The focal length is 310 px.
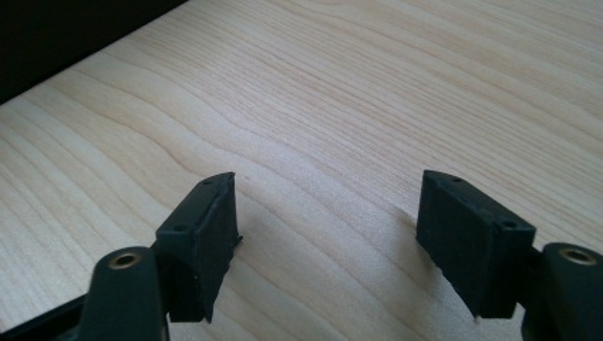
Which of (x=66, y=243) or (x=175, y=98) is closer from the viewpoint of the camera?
(x=66, y=243)

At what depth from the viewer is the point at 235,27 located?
0.539 feet

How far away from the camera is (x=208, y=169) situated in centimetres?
11.9

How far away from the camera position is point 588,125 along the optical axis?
0.13 meters

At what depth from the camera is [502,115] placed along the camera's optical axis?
0.13 metres

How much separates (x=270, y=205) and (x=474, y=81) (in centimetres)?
11.0

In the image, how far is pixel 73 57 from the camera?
0.15m

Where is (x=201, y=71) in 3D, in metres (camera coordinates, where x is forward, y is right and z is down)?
(0.147, -0.048, -0.047)

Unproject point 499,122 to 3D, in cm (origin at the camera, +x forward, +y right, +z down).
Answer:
(13.0, 8.4, -2.0)

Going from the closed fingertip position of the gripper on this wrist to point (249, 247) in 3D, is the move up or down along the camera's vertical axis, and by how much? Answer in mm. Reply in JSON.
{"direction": "down", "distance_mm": 19}

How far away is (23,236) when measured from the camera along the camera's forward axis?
0.11m

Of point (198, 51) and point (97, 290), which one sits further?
point (198, 51)

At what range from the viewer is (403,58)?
151 mm

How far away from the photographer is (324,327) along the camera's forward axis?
9.1cm

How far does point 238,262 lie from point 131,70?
11.0 centimetres

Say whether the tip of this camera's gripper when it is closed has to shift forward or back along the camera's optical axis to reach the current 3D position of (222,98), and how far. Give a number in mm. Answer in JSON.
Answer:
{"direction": "forward", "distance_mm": 26}

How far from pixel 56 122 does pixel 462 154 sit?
0.17 m

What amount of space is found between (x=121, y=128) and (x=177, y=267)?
0.304ft

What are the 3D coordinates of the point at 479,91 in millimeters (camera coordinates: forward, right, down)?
(140, 81, -36)

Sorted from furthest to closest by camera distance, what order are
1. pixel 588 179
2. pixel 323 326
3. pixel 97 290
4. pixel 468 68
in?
pixel 468 68, pixel 588 179, pixel 323 326, pixel 97 290

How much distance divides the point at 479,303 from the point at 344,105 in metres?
0.09

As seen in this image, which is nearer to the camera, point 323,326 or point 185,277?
point 185,277

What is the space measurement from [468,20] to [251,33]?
0.386 feet

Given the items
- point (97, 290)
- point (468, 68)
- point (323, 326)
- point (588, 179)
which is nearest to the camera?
point (97, 290)

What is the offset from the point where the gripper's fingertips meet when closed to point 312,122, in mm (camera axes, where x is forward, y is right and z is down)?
(18, -4, -27)

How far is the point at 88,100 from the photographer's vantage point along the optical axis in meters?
0.14

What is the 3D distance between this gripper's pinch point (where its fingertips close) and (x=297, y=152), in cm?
2.0
